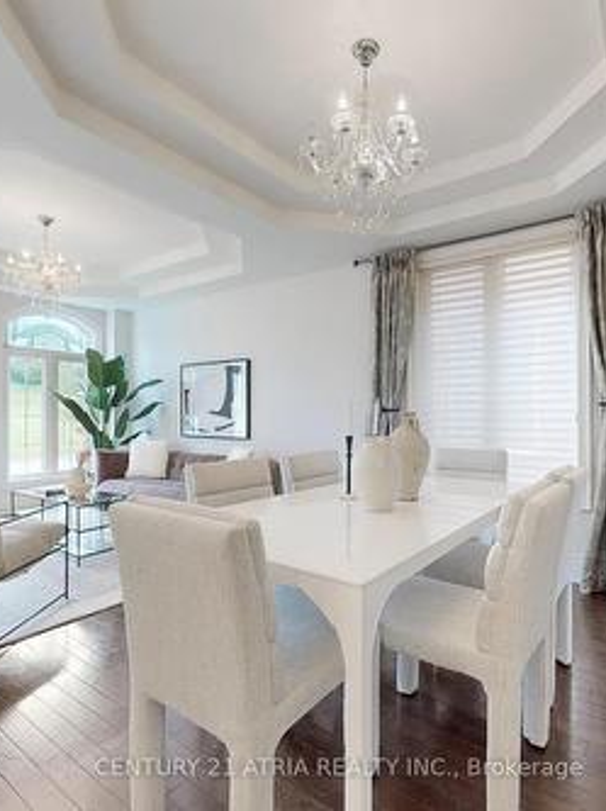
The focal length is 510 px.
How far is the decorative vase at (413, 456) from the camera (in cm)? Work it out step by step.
Edge pixels: (407, 412), (417, 499)
True size ≈ 39.0 cm
Size in the image = √((417 - 407)² + (499 - 412)²) = 88 px
Distance = focal length × true size / size in the image = 510 × 39.0 / 88 = 226.0 cm
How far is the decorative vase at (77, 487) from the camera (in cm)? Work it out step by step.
Edge pixels: (78, 467), (78, 502)
True size ≈ 30.3 cm
Size in the image = 502 - 467 = 35 px
Distance = focal length × true size / size in the image = 510 × 30.3 / 35 = 441.5 cm
